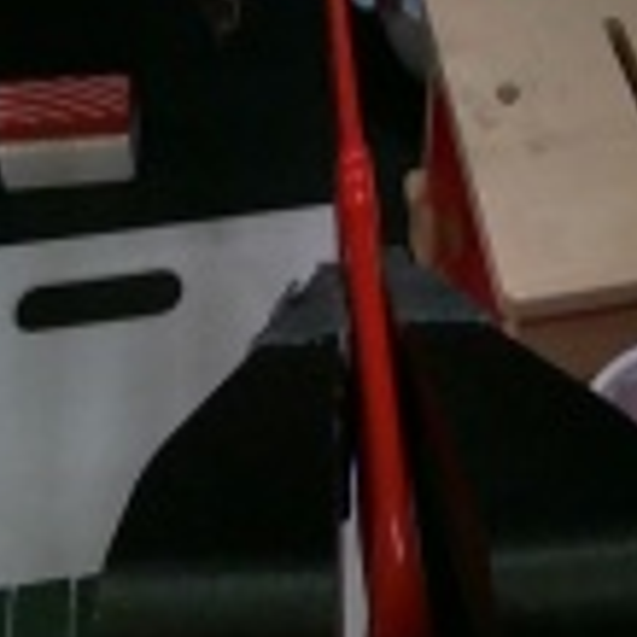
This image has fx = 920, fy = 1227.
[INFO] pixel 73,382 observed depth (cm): 42.0
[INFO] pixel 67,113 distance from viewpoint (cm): 45.9
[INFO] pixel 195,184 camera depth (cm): 48.0
